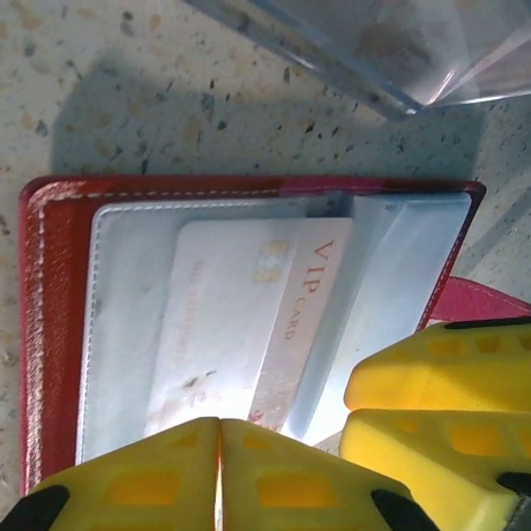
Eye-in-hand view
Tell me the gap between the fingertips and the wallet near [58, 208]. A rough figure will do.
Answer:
From the fingertips, the distance to the wallet near [58, 208] comes to 6 cm.
